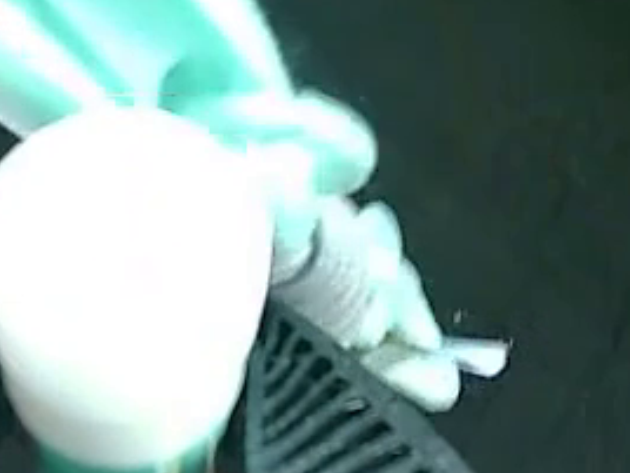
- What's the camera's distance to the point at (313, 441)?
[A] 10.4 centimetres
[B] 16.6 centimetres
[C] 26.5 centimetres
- A
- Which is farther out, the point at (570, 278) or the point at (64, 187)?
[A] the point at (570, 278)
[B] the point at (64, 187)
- A
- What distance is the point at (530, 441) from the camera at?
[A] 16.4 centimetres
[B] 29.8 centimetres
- B
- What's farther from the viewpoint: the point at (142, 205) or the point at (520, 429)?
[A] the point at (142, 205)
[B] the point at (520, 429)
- B
